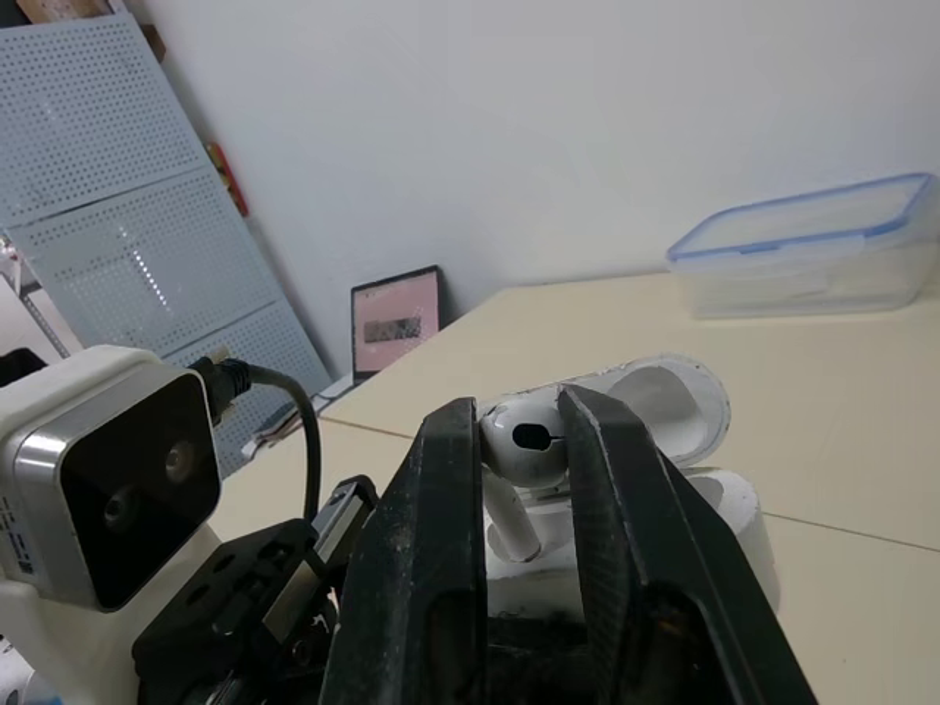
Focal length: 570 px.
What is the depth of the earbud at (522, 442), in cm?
9.5
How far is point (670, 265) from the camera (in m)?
0.562
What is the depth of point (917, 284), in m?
0.452
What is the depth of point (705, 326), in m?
0.558
